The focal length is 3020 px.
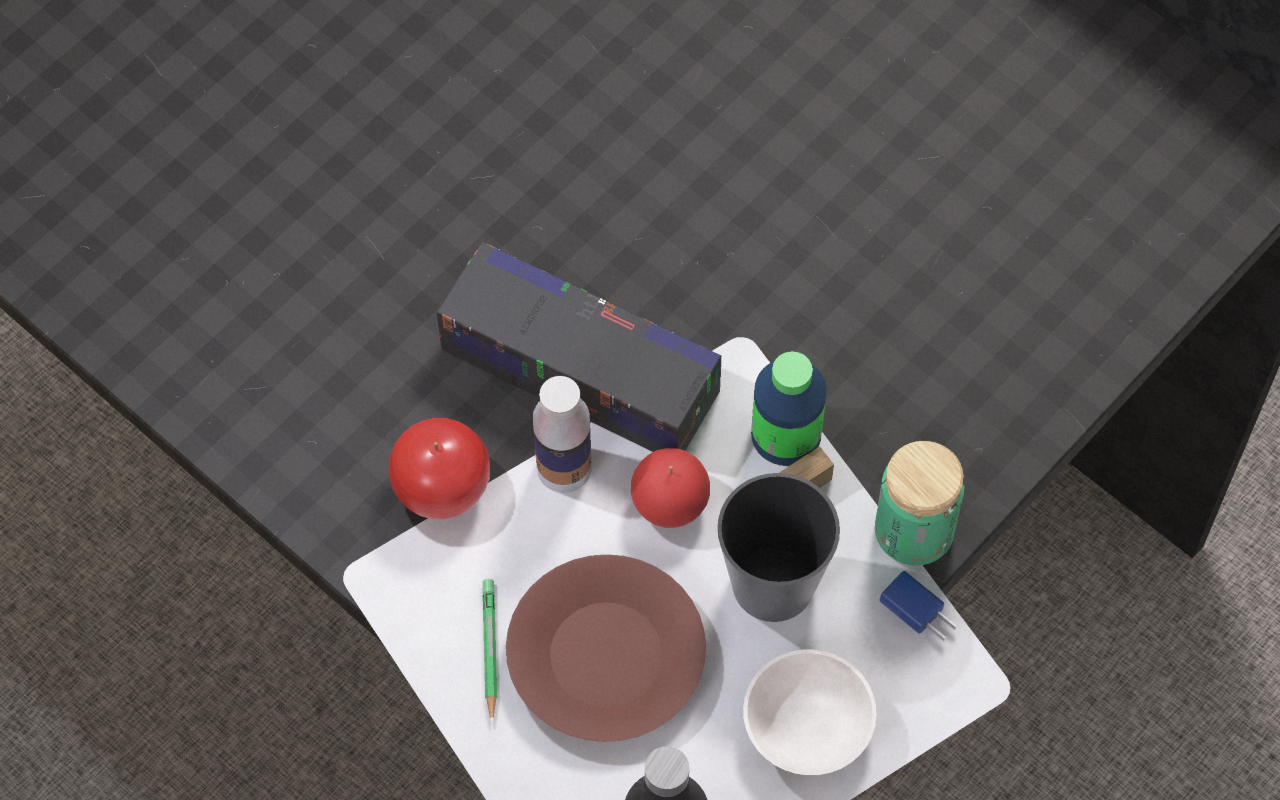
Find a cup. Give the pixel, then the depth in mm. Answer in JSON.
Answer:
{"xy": [777, 543], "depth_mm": 2325}

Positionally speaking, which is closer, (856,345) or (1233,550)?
(856,345)

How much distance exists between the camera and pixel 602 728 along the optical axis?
2254mm

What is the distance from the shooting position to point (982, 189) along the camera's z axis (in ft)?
8.114

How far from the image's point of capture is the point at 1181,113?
8.216 feet

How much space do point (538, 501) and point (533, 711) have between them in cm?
18.2

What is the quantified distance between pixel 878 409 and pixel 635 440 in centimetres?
19.5

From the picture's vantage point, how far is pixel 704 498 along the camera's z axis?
2.311 m

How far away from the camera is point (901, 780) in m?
3.142

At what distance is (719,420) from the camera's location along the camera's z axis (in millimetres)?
2382

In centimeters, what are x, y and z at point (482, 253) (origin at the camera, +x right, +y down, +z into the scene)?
(-12.4, -11.5, 237.3)

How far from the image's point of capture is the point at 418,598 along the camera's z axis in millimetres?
2317

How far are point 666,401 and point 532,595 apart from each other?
18.1 cm

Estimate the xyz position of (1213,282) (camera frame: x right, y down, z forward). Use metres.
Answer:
(0.463, -0.095, 2.435)

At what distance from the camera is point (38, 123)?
98.54 inches

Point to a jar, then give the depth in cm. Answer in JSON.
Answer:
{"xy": [919, 503], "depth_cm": 223.3}

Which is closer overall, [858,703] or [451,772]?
[858,703]

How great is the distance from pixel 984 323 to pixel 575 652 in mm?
431
